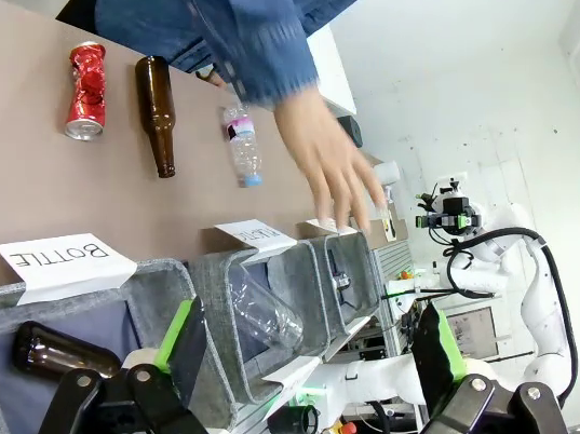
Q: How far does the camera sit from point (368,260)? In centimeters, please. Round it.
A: Roughly 105 centimeters.
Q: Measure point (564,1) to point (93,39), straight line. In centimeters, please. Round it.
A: Roughly 324 centimeters.
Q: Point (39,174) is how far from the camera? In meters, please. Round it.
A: Roughly 0.40 meters.
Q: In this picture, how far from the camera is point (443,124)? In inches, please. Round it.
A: Roughly 126 inches.
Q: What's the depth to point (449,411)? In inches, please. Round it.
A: Roughly 3 inches.
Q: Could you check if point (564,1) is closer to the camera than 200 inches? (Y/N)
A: Y.
